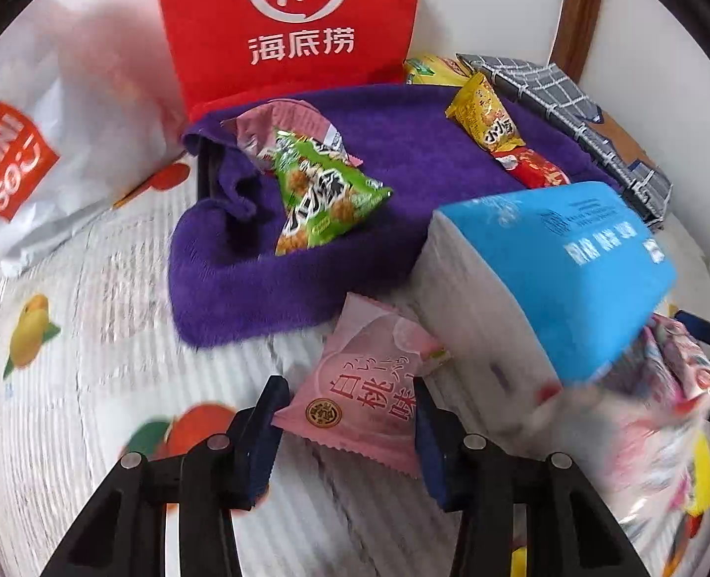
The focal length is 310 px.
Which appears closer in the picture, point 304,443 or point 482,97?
point 304,443

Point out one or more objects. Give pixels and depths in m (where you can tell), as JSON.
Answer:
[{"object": "pink peach-flavour snack packet", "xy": [366, 394], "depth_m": 0.099}, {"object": "red paper bag", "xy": [292, 27]}, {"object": "purple towel", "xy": [415, 171], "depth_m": 0.218}, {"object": "white MINISO bag", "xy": [54, 151]}, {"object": "green snack packet", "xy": [321, 196], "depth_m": 0.134}]

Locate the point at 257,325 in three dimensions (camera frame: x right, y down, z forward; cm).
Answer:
(-4.4, 1.7, 13.2)

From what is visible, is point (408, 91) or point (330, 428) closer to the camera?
point (330, 428)

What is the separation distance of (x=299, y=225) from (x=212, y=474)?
4.51 inches

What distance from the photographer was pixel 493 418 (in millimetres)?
112

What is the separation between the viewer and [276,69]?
21.6 cm

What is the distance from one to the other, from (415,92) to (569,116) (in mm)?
179

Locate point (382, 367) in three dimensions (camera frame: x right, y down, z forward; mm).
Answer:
(10, 28, 104)

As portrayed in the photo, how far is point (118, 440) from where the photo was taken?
0.101 meters

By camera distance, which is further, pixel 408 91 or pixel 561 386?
pixel 408 91

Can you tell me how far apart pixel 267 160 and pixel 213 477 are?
17.1 cm

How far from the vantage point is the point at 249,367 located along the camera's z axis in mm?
130

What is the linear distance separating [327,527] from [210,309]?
0.342 ft

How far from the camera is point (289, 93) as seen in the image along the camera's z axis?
0.789ft

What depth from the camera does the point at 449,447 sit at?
0.069 metres

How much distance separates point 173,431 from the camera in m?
0.109

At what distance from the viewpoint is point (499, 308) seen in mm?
95
